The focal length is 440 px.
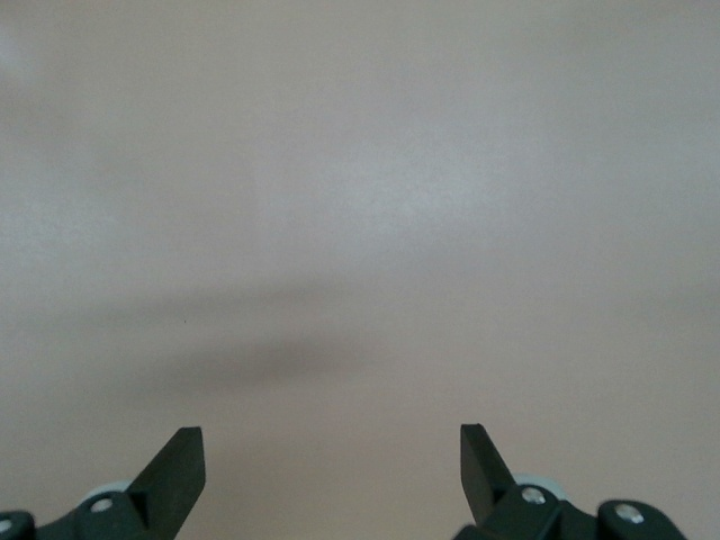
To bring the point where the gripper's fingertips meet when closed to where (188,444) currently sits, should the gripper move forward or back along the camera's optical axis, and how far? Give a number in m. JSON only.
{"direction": "back", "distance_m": 0.028}

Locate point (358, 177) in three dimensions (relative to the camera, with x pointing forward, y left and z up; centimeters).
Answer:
(57.8, 0.6, 12.5)

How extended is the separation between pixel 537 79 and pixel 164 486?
62.2cm

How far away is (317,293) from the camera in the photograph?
1.937 feet

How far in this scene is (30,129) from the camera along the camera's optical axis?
1.832 ft

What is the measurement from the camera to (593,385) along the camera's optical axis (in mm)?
615

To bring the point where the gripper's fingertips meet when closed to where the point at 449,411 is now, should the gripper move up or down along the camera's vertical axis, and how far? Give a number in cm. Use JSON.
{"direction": "down", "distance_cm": 13.6}

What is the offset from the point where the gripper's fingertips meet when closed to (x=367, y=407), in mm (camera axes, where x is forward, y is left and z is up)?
(444, -17, -130)

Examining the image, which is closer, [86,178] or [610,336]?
[86,178]

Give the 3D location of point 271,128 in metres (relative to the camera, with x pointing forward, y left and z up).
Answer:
(0.568, 0.119, 0.187)

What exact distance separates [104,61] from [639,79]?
27.72 inches

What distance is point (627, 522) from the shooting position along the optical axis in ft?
0.302

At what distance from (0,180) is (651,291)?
0.892m

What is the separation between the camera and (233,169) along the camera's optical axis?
0.571 meters

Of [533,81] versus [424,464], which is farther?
[424,464]

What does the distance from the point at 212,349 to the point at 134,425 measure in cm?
15.5

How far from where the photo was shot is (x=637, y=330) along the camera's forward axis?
0.610m

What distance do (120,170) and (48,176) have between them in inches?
3.70

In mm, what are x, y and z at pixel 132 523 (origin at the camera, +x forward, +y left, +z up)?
(97, 52, -57)

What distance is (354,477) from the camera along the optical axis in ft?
2.022

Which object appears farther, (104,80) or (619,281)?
(619,281)

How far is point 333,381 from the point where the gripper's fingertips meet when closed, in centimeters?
44.9

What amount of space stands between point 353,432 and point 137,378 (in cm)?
30.7

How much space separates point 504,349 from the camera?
60.6cm

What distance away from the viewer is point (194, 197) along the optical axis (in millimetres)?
573
